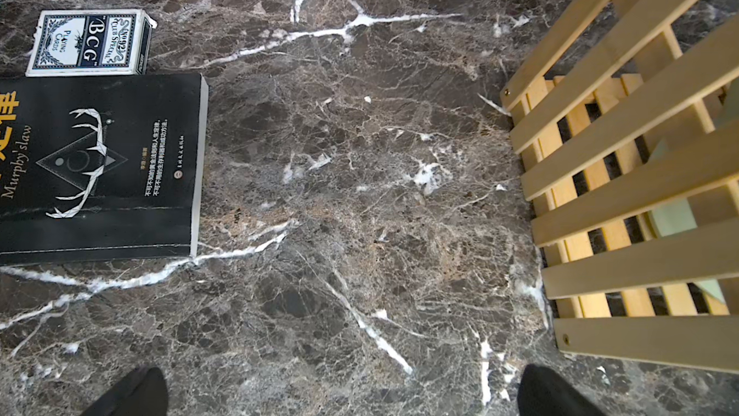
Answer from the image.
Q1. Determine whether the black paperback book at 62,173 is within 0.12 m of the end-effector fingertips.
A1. no

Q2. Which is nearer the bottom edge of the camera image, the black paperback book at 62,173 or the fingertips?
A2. the fingertips

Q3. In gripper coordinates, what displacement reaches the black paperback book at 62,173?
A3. left: 0.215 m, down: 0.041 m and forward: 0.193 m

